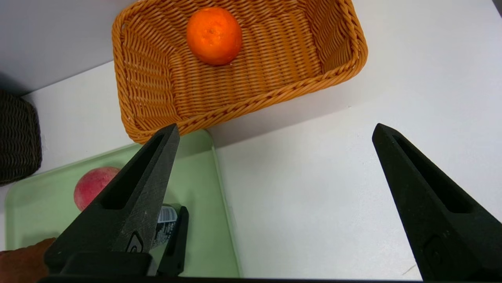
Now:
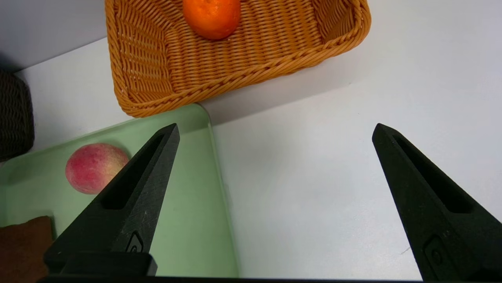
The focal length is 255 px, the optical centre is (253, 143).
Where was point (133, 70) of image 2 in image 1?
[139, 96]
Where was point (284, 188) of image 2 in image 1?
[287, 210]
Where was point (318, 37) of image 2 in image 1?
[317, 62]
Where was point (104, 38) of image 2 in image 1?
[109, 62]
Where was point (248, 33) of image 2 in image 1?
[249, 58]
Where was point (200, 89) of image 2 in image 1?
[205, 118]
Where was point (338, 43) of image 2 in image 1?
[337, 73]
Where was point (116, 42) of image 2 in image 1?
[122, 70]
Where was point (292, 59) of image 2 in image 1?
[293, 88]
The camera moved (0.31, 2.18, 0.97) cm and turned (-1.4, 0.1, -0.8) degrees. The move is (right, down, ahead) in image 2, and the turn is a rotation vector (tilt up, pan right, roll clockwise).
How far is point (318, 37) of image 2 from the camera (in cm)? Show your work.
Match in image 1: (317, 62)
Lens distortion: small
With the camera's turn undone = (317, 62) rotated by (1.4, -0.1, 0.8) degrees = (318, 56)
Disparity in y = 56 − 37 = 19 px
Pixels from centre = 56 − 143 = -87 px
Depth = (focal length × move down − pixels from centre × move ahead) / disparity = (255 × 2.18 − (-87) × 0.97) / 19 = (555.9 − (-84.39)) / 19 = 640.29 / 19 = 33.7 cm
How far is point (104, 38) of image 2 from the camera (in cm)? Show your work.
Match in image 1: (109, 62)
Lens distortion: small
With the camera's turn undone = (109, 62) rotated by (1.4, -0.1, 0.8) degrees = (108, 53)
Disparity in y = 53 − 38 = 15 px
Pixels from centre = 53 − 143 = -90 px
Depth = (focal length × move down − pixels from centre × move ahead) / disparity = (255 × 2.18 − (-90) × 0.97) / 15 = (555.9 − (-87.3)) / 15 = 643.2 / 15 = 42.9 cm
